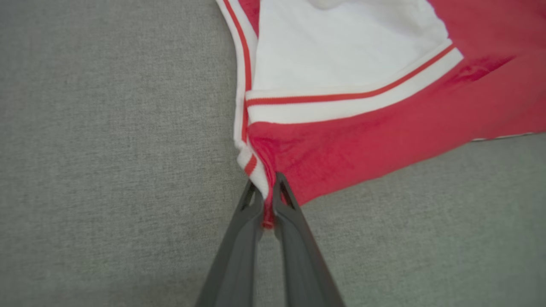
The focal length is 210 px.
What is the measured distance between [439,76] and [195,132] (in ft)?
0.57

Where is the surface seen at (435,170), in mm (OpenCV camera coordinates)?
(107, 5, 135)

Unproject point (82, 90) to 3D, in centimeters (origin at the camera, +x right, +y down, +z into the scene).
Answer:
(-12.1, -4.6, 12.6)

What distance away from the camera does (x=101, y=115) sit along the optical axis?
0.404ft

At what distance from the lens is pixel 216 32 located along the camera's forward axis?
147mm

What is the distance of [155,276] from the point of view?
10.7 cm

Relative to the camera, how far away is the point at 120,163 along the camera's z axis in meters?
0.12

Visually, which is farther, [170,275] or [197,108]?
[197,108]

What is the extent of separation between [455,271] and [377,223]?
59 millimetres

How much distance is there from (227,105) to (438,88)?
0.483 ft

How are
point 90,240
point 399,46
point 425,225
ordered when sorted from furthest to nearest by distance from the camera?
point 399,46
point 425,225
point 90,240

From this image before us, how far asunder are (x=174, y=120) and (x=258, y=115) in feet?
0.17

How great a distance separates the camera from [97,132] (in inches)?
4.74

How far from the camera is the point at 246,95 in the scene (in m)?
0.13

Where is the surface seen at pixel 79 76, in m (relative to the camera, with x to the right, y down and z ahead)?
(-0.126, -0.056, 0.129)

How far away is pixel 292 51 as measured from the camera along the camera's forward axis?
13.9cm

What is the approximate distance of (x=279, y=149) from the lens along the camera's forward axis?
124 mm

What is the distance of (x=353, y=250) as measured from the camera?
11.9cm

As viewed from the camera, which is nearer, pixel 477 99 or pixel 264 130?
pixel 264 130

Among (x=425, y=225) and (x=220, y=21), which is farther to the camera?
(x=220, y=21)

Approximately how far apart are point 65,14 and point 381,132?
0.24 m

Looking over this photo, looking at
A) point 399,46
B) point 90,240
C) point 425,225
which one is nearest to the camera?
point 90,240

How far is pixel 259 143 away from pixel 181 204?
56mm
